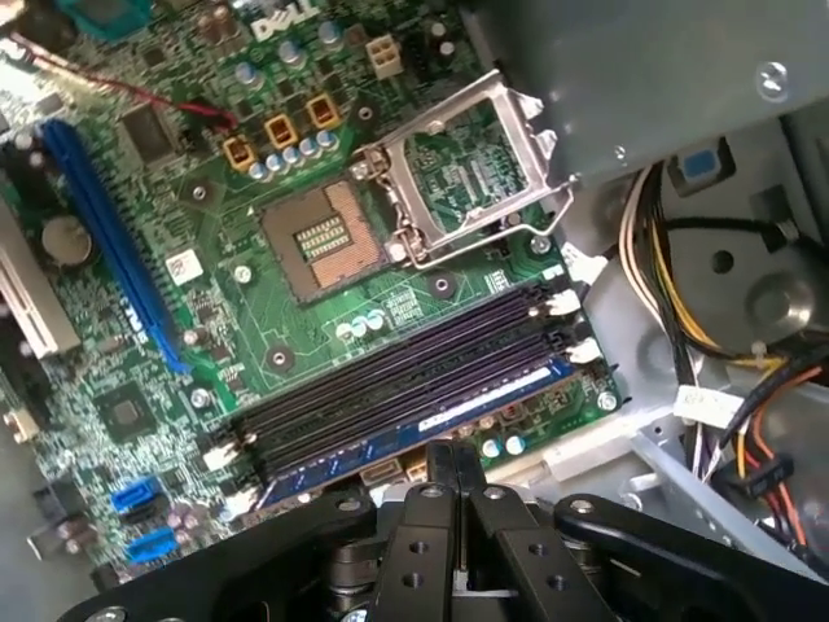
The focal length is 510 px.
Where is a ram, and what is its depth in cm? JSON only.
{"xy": [415, 428], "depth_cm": 19.7}
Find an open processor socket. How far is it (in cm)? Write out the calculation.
Pixel: (323, 241)
Opposite edges: (301, 193), (343, 286)
Span in pixels = √((343 - 301)² + (286 - 193)²) = 102 px
Physical span ≈ 4.0 cm
Depth = focal length · physical span / span in pixels = 510 · 4.0 / 102 = 20.0 cm
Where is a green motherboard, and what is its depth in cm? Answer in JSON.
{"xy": [323, 310], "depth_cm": 21.2}
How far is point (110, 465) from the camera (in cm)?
22.1
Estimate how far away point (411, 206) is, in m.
0.200
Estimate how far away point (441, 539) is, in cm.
9.4
